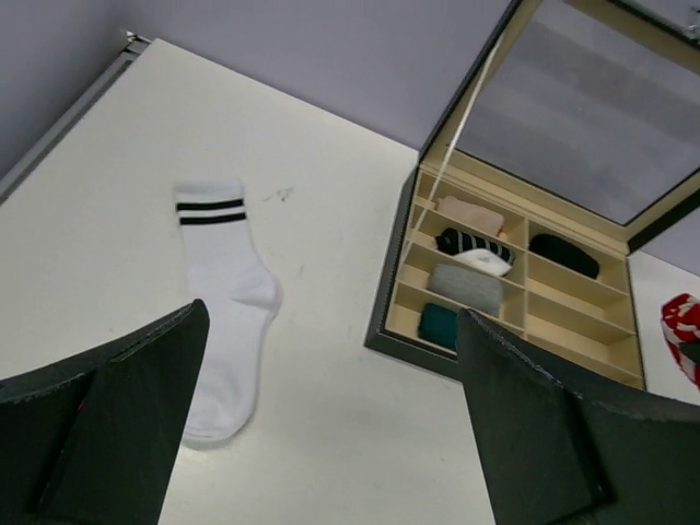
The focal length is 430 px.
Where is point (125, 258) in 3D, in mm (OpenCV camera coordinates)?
(-226, -7, 431)

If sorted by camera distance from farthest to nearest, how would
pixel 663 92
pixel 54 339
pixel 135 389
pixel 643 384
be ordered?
1. pixel 643 384
2. pixel 663 92
3. pixel 54 339
4. pixel 135 389

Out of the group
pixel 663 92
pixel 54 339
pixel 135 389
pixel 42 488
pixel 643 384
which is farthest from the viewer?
pixel 643 384

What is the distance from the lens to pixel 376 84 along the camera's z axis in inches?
22.47

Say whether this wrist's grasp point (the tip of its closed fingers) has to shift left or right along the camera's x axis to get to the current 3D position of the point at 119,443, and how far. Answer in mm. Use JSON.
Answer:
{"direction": "left", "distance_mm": 44}

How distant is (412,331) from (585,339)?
26.0 cm

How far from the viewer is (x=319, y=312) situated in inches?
18.45

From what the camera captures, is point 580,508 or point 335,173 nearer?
point 580,508

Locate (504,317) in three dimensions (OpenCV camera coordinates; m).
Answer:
(0.189, 0.063, 0.516)

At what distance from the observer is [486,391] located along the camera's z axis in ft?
0.38

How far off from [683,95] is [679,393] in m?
0.39

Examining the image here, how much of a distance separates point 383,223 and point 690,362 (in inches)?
13.49

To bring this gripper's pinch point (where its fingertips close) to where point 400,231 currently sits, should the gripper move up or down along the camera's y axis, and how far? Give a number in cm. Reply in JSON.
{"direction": "up", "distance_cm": 5.7}

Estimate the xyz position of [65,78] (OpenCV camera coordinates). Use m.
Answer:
(-0.349, -0.230, 0.521)

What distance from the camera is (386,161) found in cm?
61.0

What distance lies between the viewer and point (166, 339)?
0.12 meters

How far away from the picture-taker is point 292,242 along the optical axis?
1.636 feet

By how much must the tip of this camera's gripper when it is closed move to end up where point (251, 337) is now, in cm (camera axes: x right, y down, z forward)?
(-9.1, 5.4, 27.8)

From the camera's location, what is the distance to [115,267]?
424 millimetres

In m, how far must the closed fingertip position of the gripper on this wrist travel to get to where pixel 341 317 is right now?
0.33

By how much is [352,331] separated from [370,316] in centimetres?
2.8

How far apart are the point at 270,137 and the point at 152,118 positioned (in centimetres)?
14.5

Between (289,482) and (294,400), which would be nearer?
(289,482)

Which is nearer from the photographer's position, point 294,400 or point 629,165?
point 294,400

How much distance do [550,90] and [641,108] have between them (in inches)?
3.99

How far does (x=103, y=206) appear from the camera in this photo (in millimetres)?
450

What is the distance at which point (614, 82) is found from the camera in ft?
1.51
